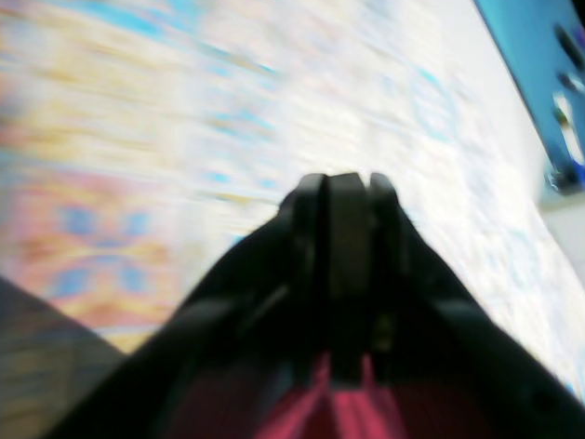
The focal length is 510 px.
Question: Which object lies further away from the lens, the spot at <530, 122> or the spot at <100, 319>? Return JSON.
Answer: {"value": "spot at <530, 122>"}

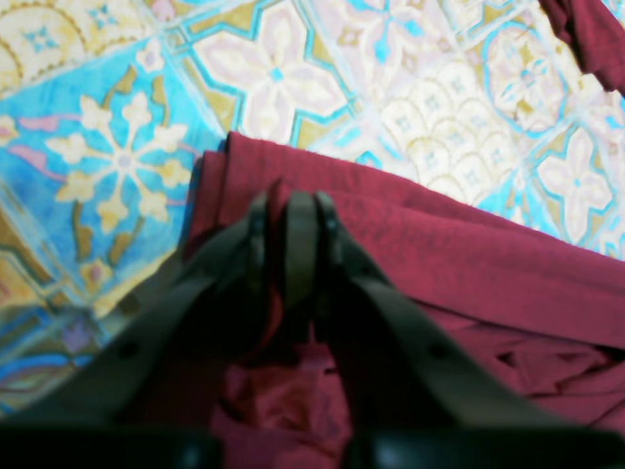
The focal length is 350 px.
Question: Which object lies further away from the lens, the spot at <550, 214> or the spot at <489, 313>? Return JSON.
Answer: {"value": "spot at <550, 214>"}

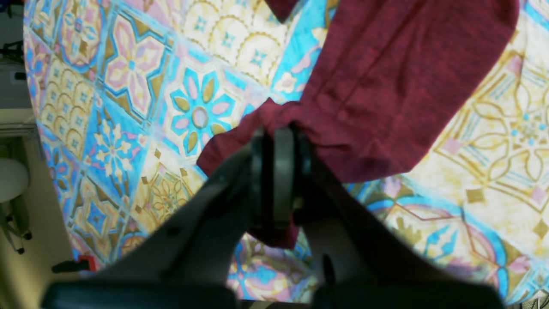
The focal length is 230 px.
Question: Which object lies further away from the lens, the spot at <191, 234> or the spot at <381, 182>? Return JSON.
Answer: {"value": "spot at <381, 182>"}

